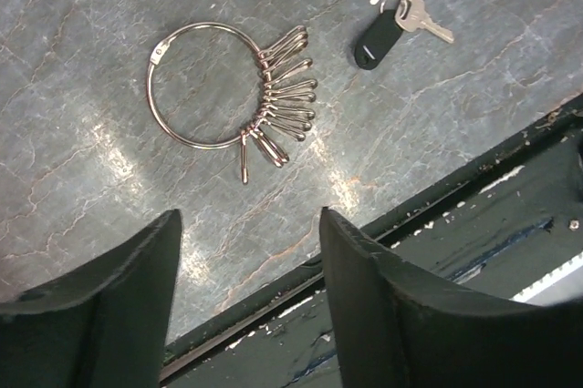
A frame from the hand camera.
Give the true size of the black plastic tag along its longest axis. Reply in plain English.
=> It's about 43 millimetres long.
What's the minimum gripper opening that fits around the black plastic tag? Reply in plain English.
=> It measures about 21 millimetres.
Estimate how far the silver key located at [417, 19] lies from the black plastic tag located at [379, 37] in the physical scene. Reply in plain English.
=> Looks like 33 millimetres.
